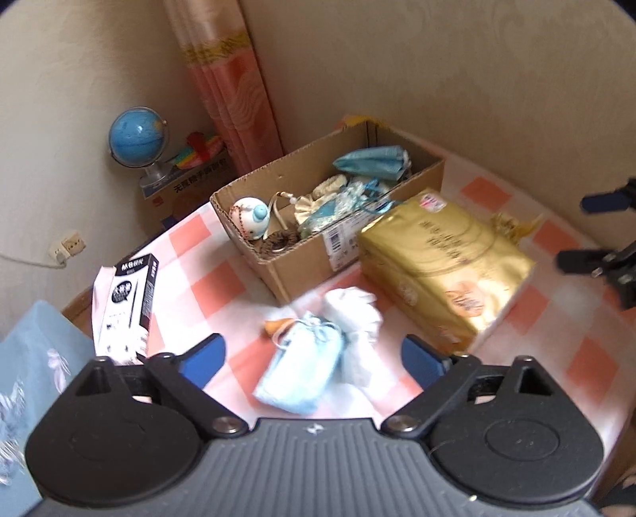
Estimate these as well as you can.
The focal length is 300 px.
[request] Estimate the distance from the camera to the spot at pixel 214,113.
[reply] 78.1 cm
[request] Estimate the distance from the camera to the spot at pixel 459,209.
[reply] 24.2 cm
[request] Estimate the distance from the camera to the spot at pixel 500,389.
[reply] 6.4 cm
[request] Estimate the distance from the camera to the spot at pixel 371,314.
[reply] 23.1 cm
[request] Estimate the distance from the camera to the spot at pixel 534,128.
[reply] 26.0 cm
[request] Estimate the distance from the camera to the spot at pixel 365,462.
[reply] 4.7 cm
